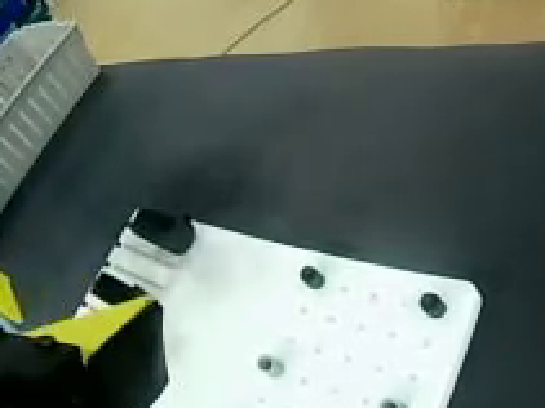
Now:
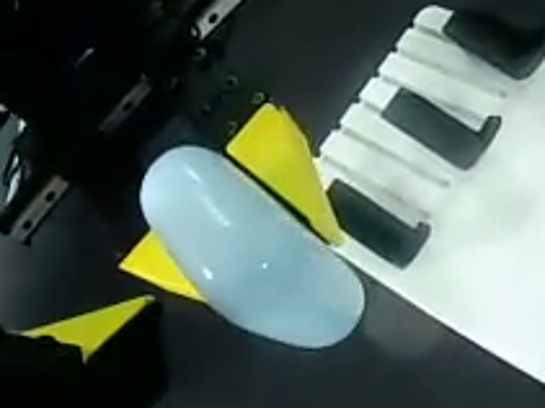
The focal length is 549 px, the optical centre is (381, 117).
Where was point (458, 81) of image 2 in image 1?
[150, 260]
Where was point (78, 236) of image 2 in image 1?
out of view
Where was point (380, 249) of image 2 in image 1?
hidden
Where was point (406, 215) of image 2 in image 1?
hidden
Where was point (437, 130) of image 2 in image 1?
[122, 298]
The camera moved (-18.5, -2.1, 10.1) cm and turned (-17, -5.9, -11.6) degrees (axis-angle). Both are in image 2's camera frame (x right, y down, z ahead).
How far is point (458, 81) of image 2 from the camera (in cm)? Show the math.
Match in image 1: (150, 260)
Lens distortion: too large to triangulate
Depth by eye ≈ 30.6 cm
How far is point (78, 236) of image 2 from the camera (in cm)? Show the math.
Match in image 1: out of view, so can't triangulate
Depth by eye ≈ 35.2 cm
